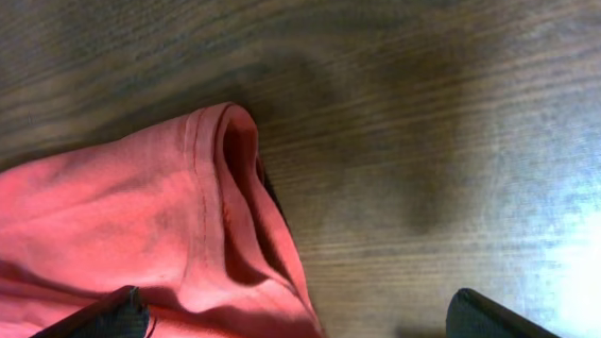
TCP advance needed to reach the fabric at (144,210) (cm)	5
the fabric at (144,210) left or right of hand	left
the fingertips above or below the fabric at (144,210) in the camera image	below
